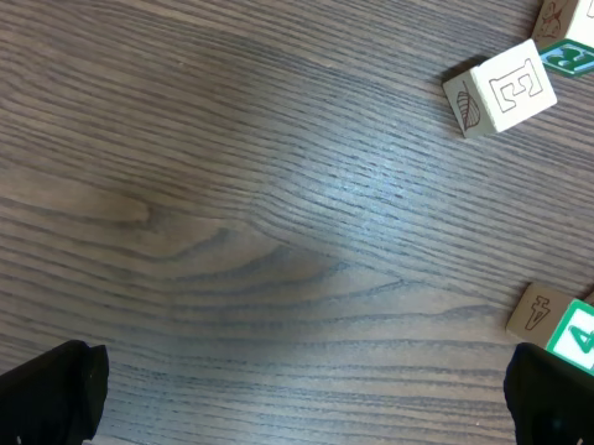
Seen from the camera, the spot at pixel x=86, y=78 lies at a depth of 18.7 centimeters.
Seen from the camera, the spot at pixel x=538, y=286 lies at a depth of 20.7 centimeters.
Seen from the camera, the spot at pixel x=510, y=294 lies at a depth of 21.4 centimeters.
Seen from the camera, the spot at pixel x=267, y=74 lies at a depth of 19.4 centimeters.
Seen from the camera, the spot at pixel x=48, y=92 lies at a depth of 18.6 centimeters.
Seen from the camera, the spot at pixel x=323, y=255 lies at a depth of 20.4 centimeters.
